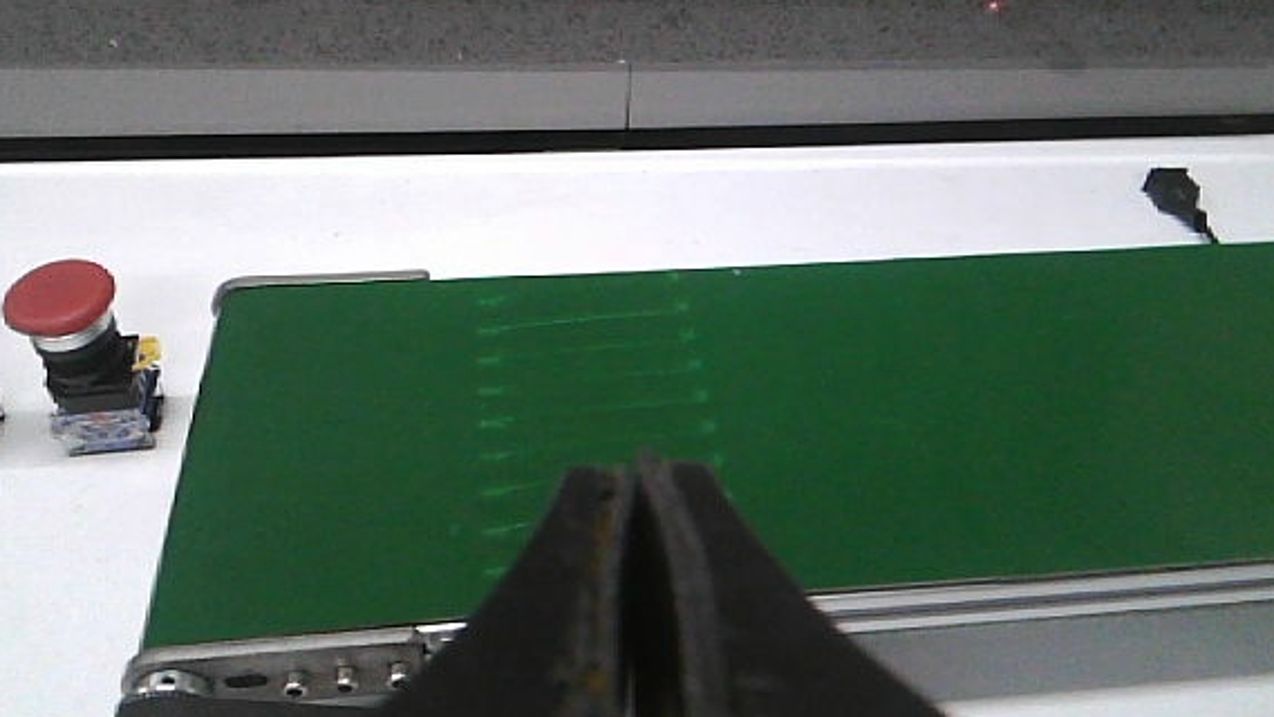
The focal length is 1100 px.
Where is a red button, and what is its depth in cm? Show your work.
Position in the image: (59, 299)
Endpoints: (5, 299), (113, 299)
Size in the image = 113 − 5 = 108 px
True size ≈ 3.8 cm
Depth = focal length × true size / size in the image = 1100 × 3.8 / 108 = 38.7 cm
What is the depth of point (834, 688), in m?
0.072
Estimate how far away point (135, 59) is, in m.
0.556
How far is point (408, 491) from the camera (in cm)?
35.1
